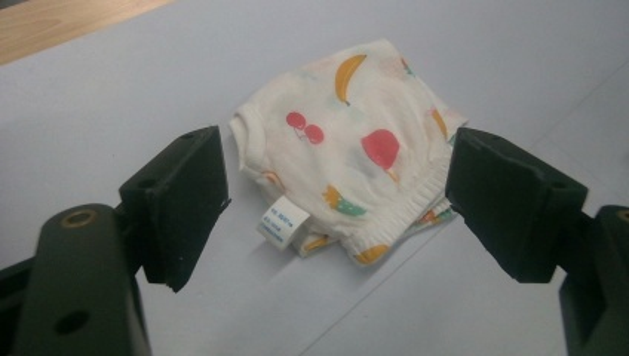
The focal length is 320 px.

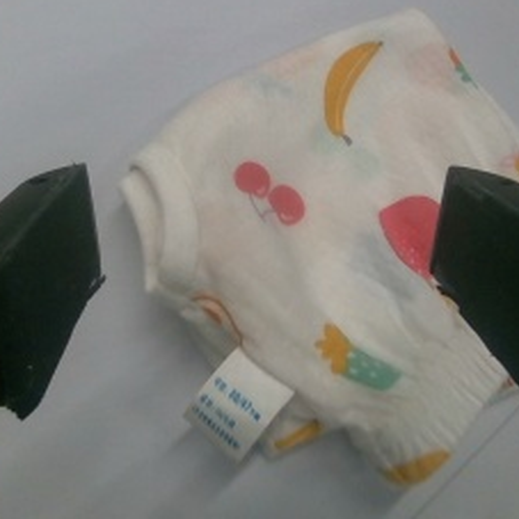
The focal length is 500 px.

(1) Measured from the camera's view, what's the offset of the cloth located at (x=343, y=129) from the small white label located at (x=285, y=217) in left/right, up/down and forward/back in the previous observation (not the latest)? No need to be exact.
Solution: Right: 37 millimetres, up: 57 millimetres, forward: 54 millimetres
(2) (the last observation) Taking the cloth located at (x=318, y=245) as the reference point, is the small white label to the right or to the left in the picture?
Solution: Left
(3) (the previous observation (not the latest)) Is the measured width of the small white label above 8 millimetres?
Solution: Yes
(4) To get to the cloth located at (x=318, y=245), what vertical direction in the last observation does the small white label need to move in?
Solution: Up
